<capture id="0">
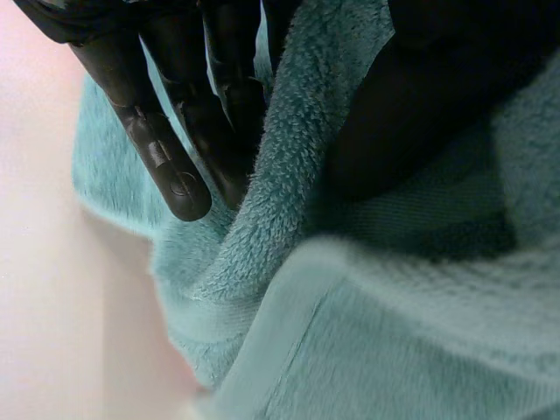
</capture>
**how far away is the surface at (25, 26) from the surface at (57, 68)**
3.8 inches.

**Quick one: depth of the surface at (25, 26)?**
16.4 inches.

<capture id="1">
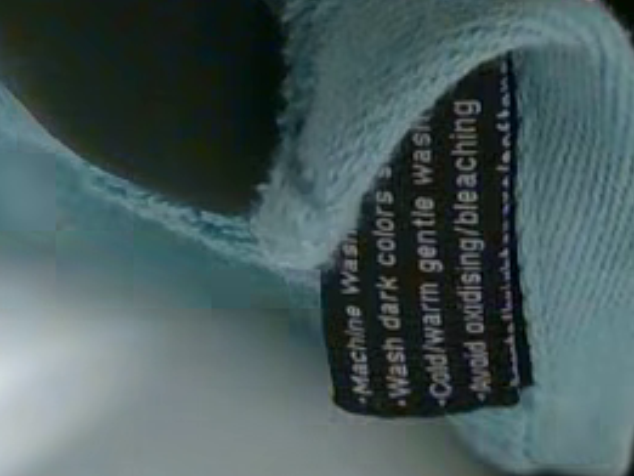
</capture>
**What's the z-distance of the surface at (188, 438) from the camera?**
7.6 inches.

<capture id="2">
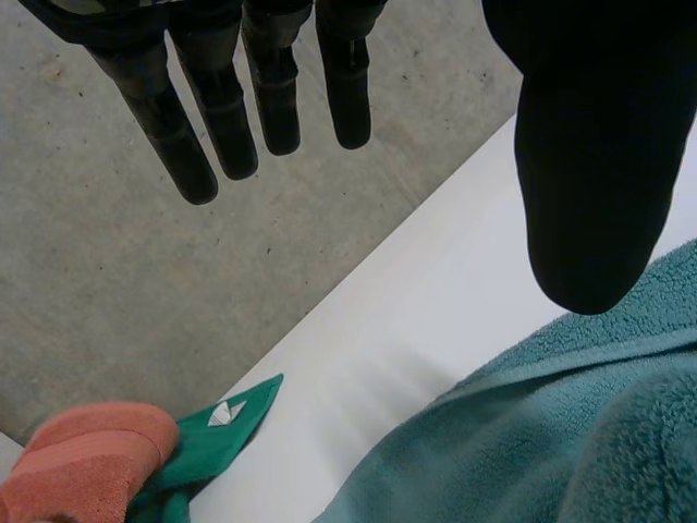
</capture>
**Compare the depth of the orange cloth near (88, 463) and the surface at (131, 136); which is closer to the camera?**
The orange cloth near (88, 463).

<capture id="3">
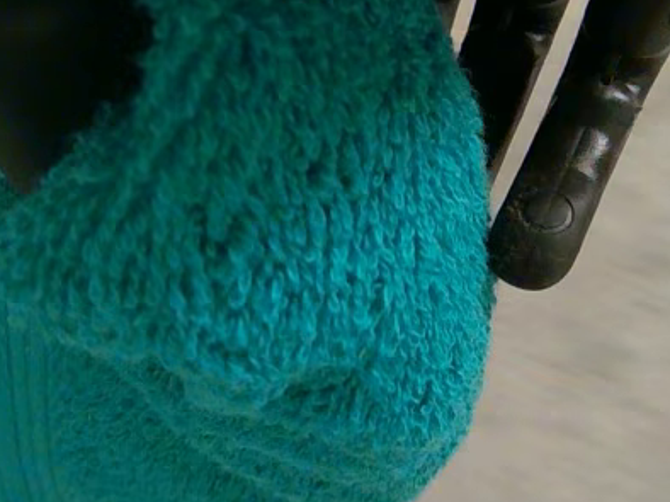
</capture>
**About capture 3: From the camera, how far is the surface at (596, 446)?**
20.1 inches.

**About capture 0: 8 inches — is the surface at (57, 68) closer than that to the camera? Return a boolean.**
False

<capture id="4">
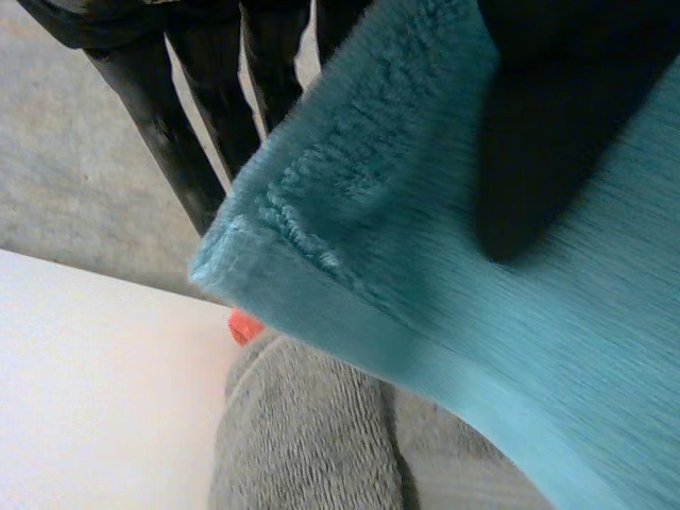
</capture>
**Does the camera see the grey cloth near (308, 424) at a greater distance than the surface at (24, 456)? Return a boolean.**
False

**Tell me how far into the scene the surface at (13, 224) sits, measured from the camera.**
20.3 inches.

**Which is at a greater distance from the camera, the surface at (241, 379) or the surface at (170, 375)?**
The surface at (170, 375).

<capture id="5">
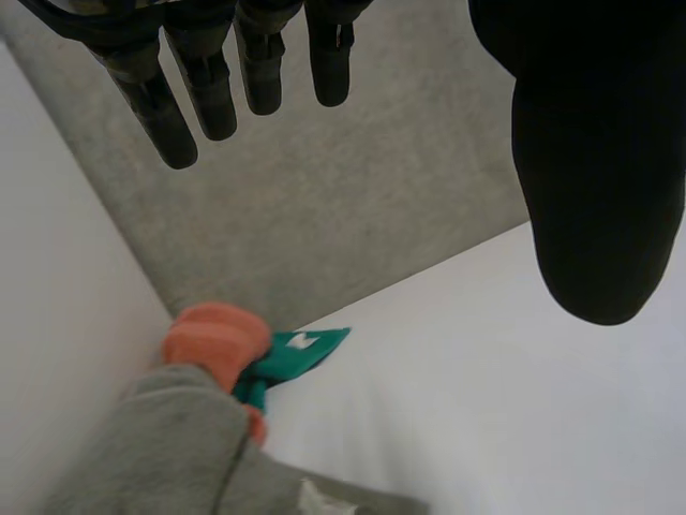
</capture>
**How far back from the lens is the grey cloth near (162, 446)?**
13.5 inches.

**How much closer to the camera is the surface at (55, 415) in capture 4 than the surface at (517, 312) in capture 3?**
9.5 inches.

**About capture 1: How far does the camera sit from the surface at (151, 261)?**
8.8 inches.

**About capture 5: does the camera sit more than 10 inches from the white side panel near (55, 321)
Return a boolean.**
True

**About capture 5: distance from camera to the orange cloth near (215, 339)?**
20.0 inches.

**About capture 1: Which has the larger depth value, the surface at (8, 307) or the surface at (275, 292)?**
The surface at (275, 292).

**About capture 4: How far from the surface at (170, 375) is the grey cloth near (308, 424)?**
9.5 inches.

